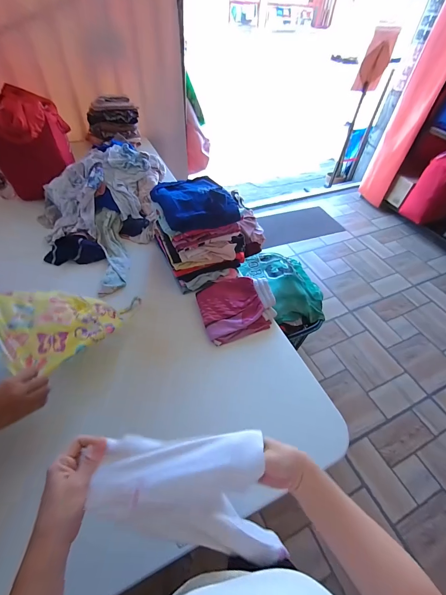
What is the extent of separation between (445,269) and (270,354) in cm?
209.7

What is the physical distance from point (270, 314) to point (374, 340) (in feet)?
3.845

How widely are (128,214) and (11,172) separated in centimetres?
51.4

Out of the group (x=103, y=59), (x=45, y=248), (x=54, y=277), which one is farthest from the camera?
(x=103, y=59)

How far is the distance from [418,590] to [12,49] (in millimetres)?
2029

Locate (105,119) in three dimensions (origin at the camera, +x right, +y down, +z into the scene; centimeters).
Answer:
(-58.5, -88.4, 138.0)

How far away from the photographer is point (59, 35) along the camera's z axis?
1236 millimetres

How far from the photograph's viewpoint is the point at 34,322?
60.4 centimetres

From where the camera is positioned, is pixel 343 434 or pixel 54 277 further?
pixel 54 277

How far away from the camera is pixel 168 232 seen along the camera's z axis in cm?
75.4

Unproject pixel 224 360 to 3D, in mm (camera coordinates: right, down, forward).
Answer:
(5, 166, 732)

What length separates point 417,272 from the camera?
2114mm

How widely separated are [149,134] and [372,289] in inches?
69.66

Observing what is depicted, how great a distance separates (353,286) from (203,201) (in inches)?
61.75

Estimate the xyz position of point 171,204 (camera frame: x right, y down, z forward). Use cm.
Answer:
(-14.0, -25.1, 74.6)

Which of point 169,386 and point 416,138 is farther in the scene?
point 416,138

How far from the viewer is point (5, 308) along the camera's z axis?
2.076 feet

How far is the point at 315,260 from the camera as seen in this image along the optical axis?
2110mm

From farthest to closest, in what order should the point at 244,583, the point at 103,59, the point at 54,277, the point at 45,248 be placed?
the point at 103,59 > the point at 45,248 > the point at 54,277 > the point at 244,583

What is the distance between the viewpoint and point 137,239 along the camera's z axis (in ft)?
3.259

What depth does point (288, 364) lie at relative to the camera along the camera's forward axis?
2.352 feet

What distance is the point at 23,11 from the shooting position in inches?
45.48

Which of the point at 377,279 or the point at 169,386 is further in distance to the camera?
the point at 377,279
